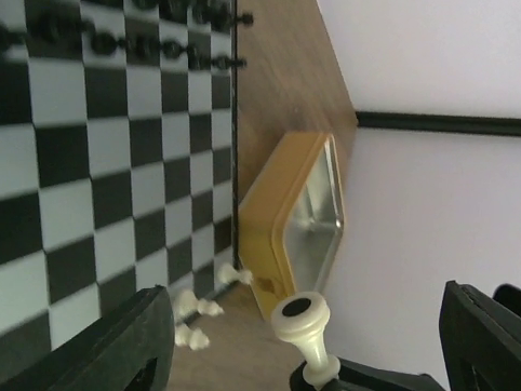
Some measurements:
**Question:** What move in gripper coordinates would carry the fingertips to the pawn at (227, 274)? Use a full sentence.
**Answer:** Go 7.1 cm to the left, 18.7 cm down and 23.2 cm forward.

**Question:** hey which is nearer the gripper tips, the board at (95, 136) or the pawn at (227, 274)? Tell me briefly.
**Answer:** Closest is the board.

